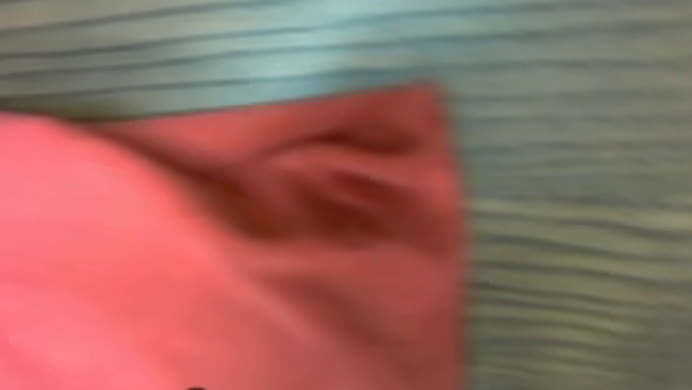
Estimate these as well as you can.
the spot at (484, 0) distance from viewpoint:
195 mm.
the spot at (297, 171) z distance from camera:
208 mm.
the spot at (387, 300) depth (from camera):
212 mm.
estimated 3D distance, the spot at (623, 156) to the spot at (297, 171):
111 mm.
estimated 3D distance, the spot at (10, 310) to the spot at (387, 300):
134 mm.
depth of the spot at (10, 310):
219 mm.
the spot at (655, 66) to the spot at (441, 57) straight line:
70 mm.
